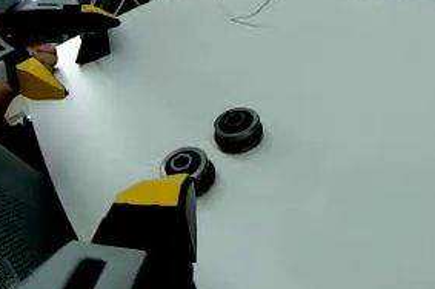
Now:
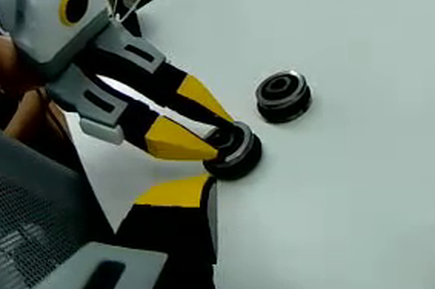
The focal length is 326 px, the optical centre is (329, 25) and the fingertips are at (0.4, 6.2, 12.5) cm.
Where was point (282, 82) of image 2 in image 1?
[237, 117]
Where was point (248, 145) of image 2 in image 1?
[203, 170]
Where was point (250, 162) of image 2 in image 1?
[205, 186]
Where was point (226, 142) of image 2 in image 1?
[184, 164]
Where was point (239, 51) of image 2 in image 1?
[201, 79]
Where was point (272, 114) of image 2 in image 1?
[227, 145]
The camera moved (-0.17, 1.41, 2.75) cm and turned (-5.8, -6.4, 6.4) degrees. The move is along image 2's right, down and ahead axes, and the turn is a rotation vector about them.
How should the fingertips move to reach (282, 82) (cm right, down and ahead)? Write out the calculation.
Same point in image 1: (237, 117)
Lens distortion: small
Without the rotation = (237, 117) rotated by (5.8, 6.4, -6.4) degrees = (285, 88)
Disparity in y = 88 - 82 = 6 px, too small to triangulate
Depth ~ 25.3 cm
Right of the camera = (x - centre x) * depth / focal length = (282 - 329) * 25.3 / 326 = -3.6 cm
Down from the camera = (y - centre y) * depth / focal length = (82 - 25) * 25.3 / 326 = 4.4 cm
Offset = (right, down, depth) - fingertips = (-3.6, 4.4, 25.3) - (0.4, 6.2, 12.5) = (-4.0, -1.8, 12.8) cm
Between the fingers? no
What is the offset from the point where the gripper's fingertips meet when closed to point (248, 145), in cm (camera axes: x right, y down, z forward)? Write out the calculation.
Same point in image 1: (203, 170)
Lens distortion: too large to triangulate
Depth ~ 20.2 cm
Right of the camera ~ -5.4 cm
Down from the camera ~ 8.0 cm
Offset = (right, down, depth) - fingertips = (-5.4, 8.0, 20.2) - (0.4, 6.2, 12.5) = (-5.8, 1.8, 7.7) cm
Between the fingers? no
